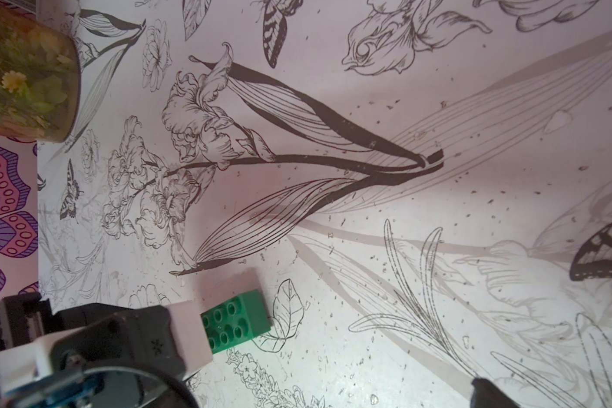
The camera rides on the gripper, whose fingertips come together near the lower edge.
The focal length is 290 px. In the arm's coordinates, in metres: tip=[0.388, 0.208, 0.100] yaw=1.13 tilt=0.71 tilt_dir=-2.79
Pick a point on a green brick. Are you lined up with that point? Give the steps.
Green brick: at (235, 322)
Spot straight below the gripper: (412, 325)
Error right in the picture ≈ -0.125 m
Error up in the picture ≈ -0.012 m
Picture right, in the arm's axes = (cos(yaw), sin(yaw)) = (cos(1.13), sin(1.13)) = (0.427, 0.904)
Picture up, in the arm's axes = (-sin(yaw), cos(yaw)) = (-0.904, 0.427)
Move = error right × picture right + error up × picture up = -0.125 × (0.427, 0.904) + (-0.012) × (-0.904, 0.427) = (-0.043, -0.118) m
Goal = tip + move = (0.388, 0.208) + (-0.043, -0.118) = (0.345, 0.090) m
Distance to move = √((-0.043)² + (-0.118)²) = 0.126 m
Lined up (within 0.02 m)? 0.126 ≥ 0.02, so no
